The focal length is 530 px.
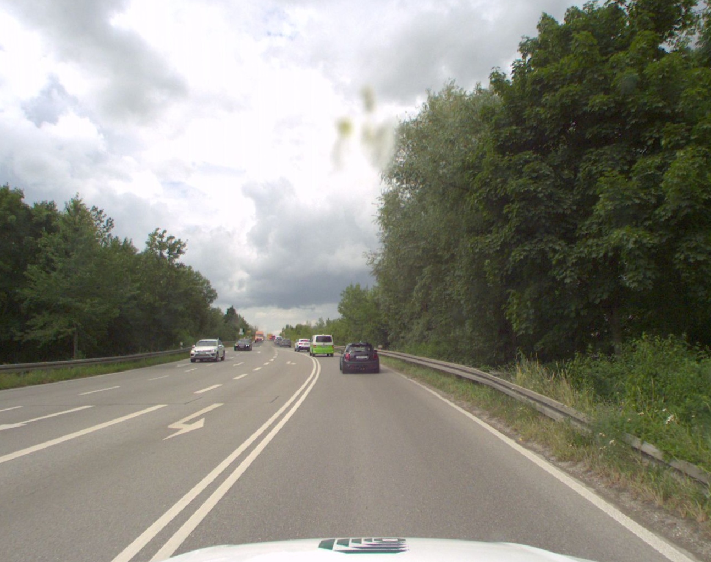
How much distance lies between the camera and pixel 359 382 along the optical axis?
19.4 metres

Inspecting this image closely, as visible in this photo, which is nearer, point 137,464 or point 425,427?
point 137,464

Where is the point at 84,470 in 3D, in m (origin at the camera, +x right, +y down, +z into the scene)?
(-3.26, 2.26, 6.22)

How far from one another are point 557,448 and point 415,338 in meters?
32.7

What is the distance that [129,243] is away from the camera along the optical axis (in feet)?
207

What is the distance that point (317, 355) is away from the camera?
153ft

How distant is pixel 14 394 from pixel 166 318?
30822mm

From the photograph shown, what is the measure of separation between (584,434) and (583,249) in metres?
6.84

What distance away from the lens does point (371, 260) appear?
1092 inches

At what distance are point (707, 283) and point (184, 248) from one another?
4488cm

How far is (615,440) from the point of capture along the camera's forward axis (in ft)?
19.3

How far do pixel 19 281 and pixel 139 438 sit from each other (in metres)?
30.1

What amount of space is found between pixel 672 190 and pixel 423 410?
657 centimetres

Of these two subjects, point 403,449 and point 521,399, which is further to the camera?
point 521,399

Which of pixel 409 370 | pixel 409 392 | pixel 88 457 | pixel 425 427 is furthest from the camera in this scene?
pixel 409 370

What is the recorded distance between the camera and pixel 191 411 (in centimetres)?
1166

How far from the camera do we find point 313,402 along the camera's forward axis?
13190mm

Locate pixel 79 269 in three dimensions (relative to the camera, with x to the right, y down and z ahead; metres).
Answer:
(-15.36, -0.51, 29.84)

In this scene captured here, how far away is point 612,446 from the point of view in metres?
5.43

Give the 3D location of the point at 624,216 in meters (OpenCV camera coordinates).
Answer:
(5.77, -1.32, 11.64)

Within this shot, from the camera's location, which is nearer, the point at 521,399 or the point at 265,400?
the point at 521,399

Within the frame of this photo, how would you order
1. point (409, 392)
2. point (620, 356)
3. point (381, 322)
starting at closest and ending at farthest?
point (620, 356) < point (409, 392) < point (381, 322)

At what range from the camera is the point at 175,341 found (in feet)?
167
